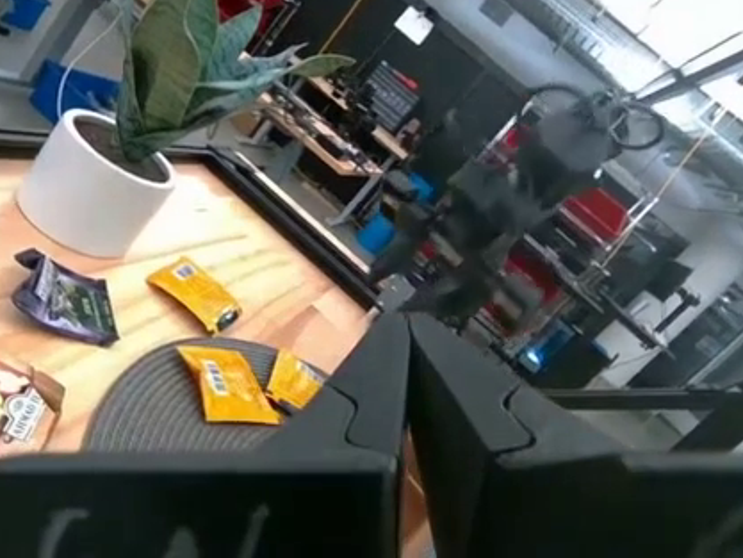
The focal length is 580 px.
Taking the white plant pot at x=88, y=202 as the reference point, is the yellow sachet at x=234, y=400 to the right or to the left in the picture? Return JSON.
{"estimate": "right"}

down or up in the image to bring the gripper closer to the yellow sachet? Return JSON.
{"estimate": "down"}

is the yellow sachet down or up from the white plant pot at x=88, y=202 in the photo? one word answer
Return JSON.
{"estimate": "down"}

